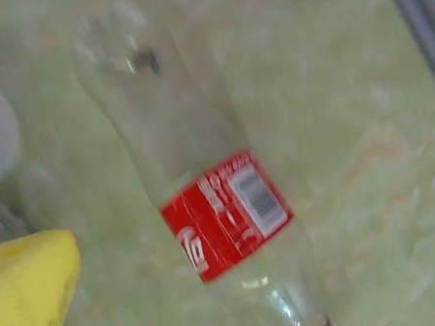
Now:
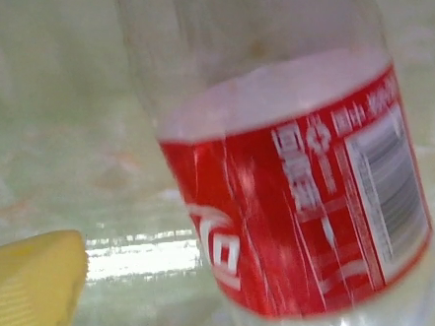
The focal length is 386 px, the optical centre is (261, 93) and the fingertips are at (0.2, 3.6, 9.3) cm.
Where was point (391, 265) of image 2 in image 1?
[265, 229]
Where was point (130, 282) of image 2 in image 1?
out of view
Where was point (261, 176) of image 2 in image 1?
[198, 203]
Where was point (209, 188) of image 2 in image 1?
[182, 218]
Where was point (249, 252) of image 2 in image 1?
[204, 240]
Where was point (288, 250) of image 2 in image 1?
[218, 231]
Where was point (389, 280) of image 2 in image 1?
[266, 237]
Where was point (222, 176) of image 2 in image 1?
[185, 209]
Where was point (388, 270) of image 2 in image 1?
[264, 232]
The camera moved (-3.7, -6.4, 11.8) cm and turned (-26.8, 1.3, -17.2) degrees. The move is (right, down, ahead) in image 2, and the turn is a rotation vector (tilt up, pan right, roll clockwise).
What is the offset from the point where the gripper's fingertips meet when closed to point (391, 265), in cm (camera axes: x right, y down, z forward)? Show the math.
In image 1: (265, 229)
Lens distortion: small
Without the rotation = (265, 229) rotated by (26.8, -1.3, 17.2) degrees = (244, 40)
Parallax in y = 40 - 265 = -225 px
Pixels from centre = 40 - 93 = -53 px
Depth = (focal length * move down - pixels from centre * move ahead) / parallax = (386 * (-6.4) - (-53) * 11.8) / (-225) = (-2470.4 - (-625.4)) / (-225) = -1845 / (-225) = 8.2 cm
Right of the camera = (x - centre x) * depth / focal length = (391 - 261) * 8.2 / 386 = 2.8 cm
Down from the camera = (y - centre y) * depth / focal length = (265 - 93) * 8.2 / 386 = 3.7 cm
From the fingertips = (right, down, depth) - fingertips = (2.8, 3.7, 8.2) - (0.2, 3.6, 9.3) = (2.6, 0.1, -1.1) cm
Between the fingers? maybe
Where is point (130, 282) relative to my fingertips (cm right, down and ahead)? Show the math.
In image 1: out of view, so can't triangulate
Depth ≈ 14.7 cm
Right of the camera = (x - centre x) * depth / focal length = (130 - 261) * 14.7 / 386 = -5.0 cm
Down from the camera = (y - centre y) * depth / focal length = (282 - 93) * 14.7 / 386 = 7.2 cm
From the fingertips = (right, down, depth) - fingertips = (-5.0, 7.2, 14.7) - (0.2, 3.6, 9.3) = (-5.2, 3.6, 5.4) cm
Between the fingers? no
